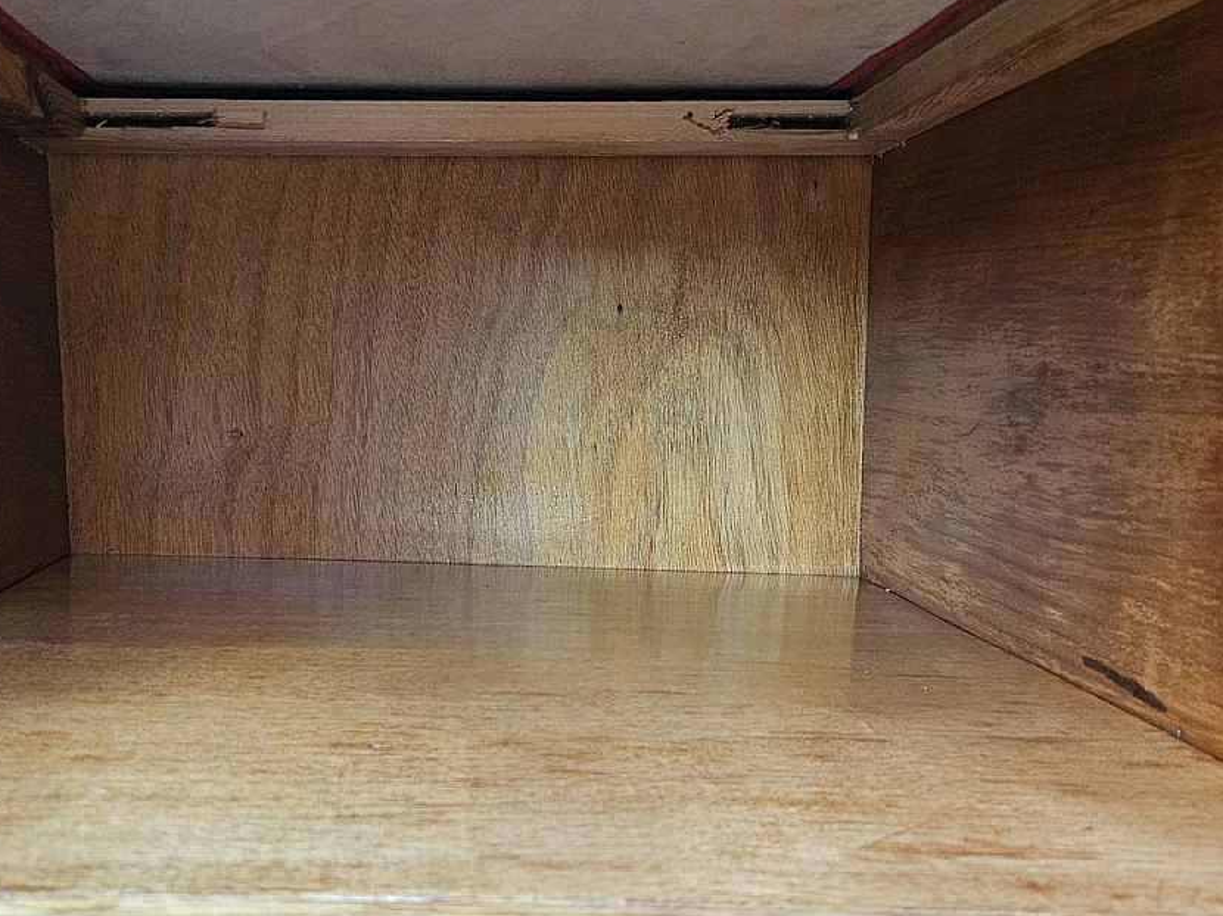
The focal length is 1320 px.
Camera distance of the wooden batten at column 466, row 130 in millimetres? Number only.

644

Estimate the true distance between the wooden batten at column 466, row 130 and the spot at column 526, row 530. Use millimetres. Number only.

221

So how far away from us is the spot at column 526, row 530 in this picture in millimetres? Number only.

740

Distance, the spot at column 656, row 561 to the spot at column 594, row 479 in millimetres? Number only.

58

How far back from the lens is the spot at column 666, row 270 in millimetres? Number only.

718

